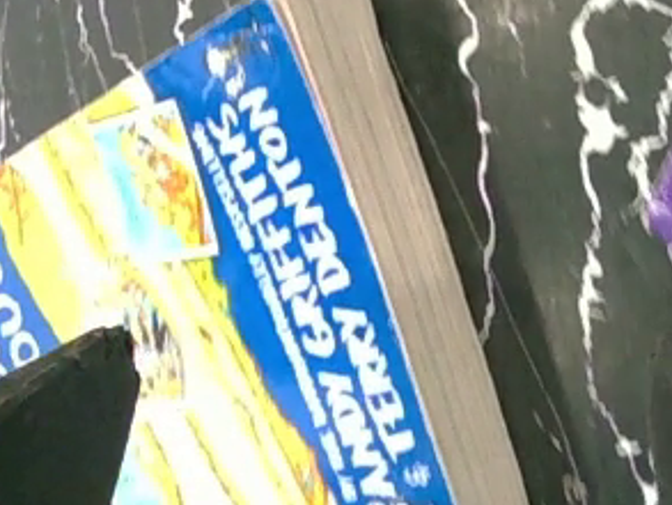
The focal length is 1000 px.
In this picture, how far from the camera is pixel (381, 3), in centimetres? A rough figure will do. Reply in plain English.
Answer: From the viewpoint of this photo, pixel (381, 3) is 23 centimetres away.
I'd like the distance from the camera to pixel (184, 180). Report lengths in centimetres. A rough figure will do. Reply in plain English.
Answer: Pixel (184, 180) has a depth from the camera of 25 centimetres.
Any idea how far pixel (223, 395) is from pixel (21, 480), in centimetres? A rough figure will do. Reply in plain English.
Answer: The straight-line distance between pixel (223, 395) and pixel (21, 480) is 15 centimetres.
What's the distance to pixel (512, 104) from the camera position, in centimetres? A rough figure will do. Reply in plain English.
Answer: Pixel (512, 104) sits 21 centimetres from the camera.
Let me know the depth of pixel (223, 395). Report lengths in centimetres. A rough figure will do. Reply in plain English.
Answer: Seen from the camera, pixel (223, 395) lies at a depth of 26 centimetres.
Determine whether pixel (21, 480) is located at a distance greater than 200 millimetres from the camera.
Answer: no
